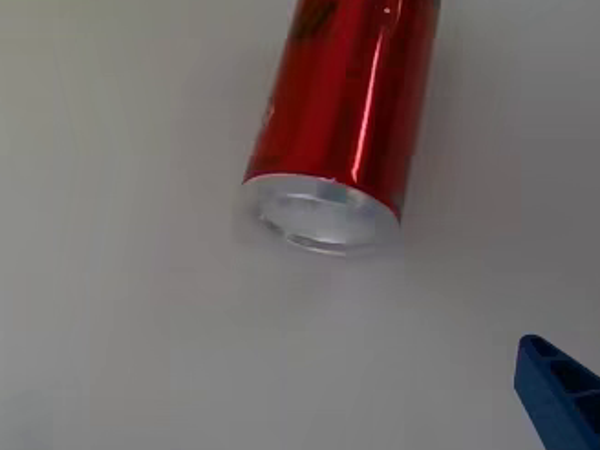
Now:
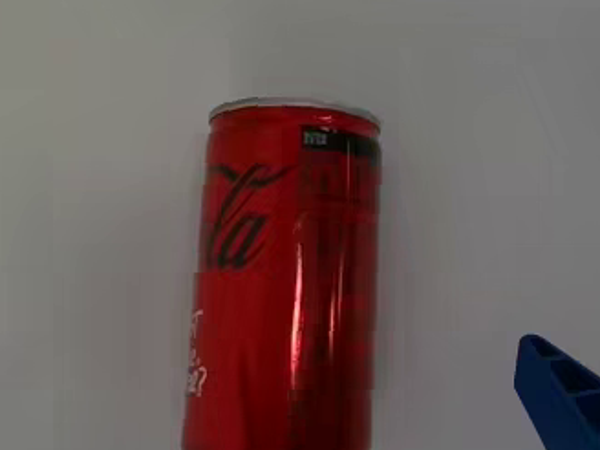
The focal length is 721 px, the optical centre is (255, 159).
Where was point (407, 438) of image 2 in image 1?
[437, 228]
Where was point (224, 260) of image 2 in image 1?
[303, 33]
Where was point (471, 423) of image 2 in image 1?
[495, 220]
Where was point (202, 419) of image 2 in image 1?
[265, 140]
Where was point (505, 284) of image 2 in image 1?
[537, 120]
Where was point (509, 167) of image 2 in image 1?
[549, 40]
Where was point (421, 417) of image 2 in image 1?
[452, 214]
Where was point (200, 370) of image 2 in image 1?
[271, 110]
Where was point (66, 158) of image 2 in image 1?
[193, 25]
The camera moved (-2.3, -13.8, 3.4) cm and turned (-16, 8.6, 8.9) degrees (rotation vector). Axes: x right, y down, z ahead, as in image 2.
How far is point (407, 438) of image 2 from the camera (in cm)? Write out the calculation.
Match in image 1: (437, 228)
Lens distortion: small
Corrected for the turn = (437, 228) rotated by (16, -8.6, -8.9) degrees = (320, 6)
Parallax in y = 6 - 438 = -432 px
Pixels from centre = 6 - 159 = -153 px
Depth = (focal length * move down - pixels from centre * move ahead) / parallax = (721 * (-13.8) - (-153) * 3.4) / (-432) = (-9949.8 - (-520.2)) / (-432) = -9429.6 / (-432) = 21.8 cm
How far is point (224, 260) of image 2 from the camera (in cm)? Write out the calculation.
Match in image 1: (303, 33)
Lens distortion: small
Corrected for the turn = (303, 33) rotated by (16, -8.6, -8.9) degrees = (155, -190)
Parallax in y = -190 - 260 = -450 px
Pixels from centre = -190 - 159 = -349 px
Depth = (focal length * move down - pixels from centre * move ahead) / parallax = (721 * (-13.8) - (-349) * 3.4) / (-450) = (-9949.8 - (-1186.6)) / (-450) = -8763.2 / (-450) = 19.5 cm
